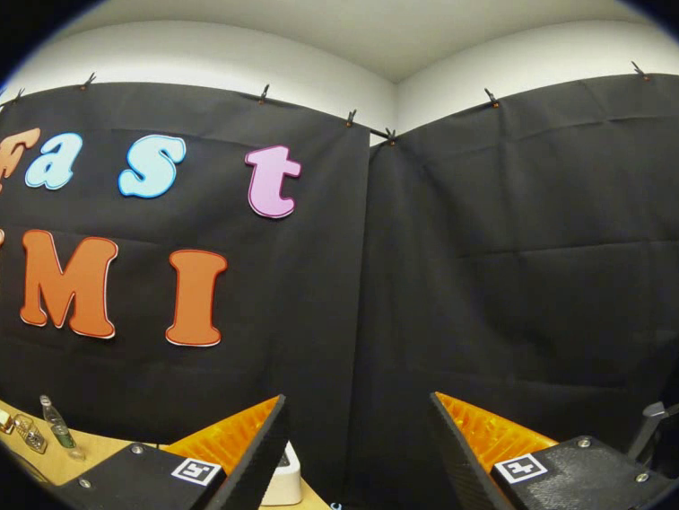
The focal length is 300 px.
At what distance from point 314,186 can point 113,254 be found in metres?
0.662

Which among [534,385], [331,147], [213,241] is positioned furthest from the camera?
[331,147]

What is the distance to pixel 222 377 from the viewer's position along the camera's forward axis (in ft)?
2.266

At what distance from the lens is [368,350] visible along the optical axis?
0.902 m

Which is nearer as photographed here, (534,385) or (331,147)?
(534,385)

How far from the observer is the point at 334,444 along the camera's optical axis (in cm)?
81.7

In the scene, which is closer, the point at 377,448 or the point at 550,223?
the point at 550,223

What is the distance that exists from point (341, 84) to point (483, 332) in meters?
2.845

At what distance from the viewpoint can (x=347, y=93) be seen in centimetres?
245.5

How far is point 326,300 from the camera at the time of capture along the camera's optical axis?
886 millimetres

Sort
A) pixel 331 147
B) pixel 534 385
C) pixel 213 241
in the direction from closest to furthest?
pixel 534 385
pixel 213 241
pixel 331 147

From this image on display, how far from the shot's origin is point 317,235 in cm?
89.9

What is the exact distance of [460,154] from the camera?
782 mm

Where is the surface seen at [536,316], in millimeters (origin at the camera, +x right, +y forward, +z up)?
(434, 510, -148)

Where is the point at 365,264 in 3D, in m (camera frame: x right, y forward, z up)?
(0.090, 0.991, -0.037)

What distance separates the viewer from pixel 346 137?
1.047m

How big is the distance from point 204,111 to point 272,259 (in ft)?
2.002

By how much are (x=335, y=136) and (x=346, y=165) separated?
0.500 ft

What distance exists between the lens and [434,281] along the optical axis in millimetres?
774

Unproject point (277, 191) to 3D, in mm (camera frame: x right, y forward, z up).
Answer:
(-189, 842, 219)

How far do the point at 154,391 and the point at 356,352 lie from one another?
0.675 metres

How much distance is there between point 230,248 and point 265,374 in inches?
16.67

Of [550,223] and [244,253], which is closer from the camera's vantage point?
[550,223]
